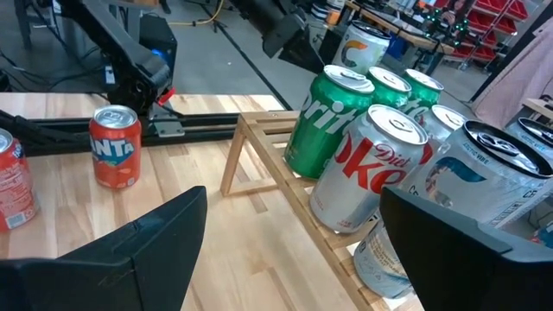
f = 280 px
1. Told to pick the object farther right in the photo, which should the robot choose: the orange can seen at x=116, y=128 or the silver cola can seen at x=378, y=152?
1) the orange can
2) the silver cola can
2
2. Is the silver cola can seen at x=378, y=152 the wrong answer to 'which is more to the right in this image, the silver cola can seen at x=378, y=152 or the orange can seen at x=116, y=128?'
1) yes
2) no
2
